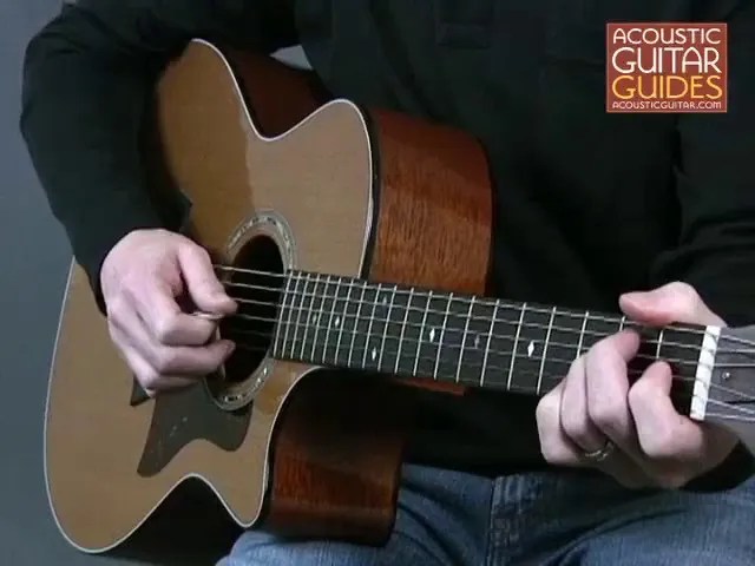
[request] When you look at this picture and think about how far things are from the camera, which would you say is nearer, the fret wire located at (545, 349) or the guitar body located at (275, 222)?
[reply] The fret wire
[request] Can you tell if point (668, 357) is closer to the camera than point (522, 125)?
[reply] Yep
[request] Checking: how far is the guitar neck from my camera right now? No need to be exact. Don't use digits.
[reply] One hundred eighteen centimetres
